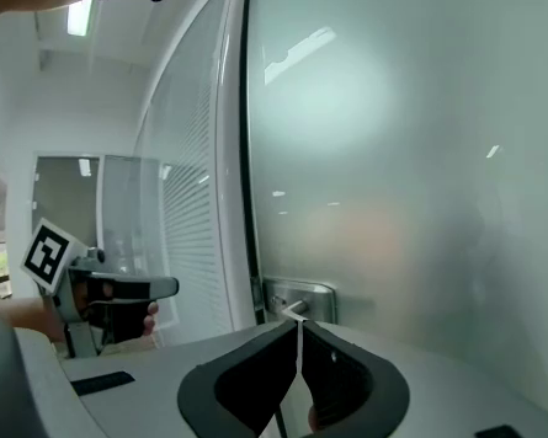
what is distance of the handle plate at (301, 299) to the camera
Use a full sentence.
The handle plate at (301, 299) sits 287 mm from the camera.

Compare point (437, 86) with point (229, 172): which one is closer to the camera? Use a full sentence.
Of point (437, 86) and point (229, 172), the one in front from the camera's view is point (437, 86).

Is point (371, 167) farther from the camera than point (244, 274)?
No.

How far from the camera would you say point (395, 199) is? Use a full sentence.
Along the camera's viewing axis, point (395, 199) is 191 mm out.

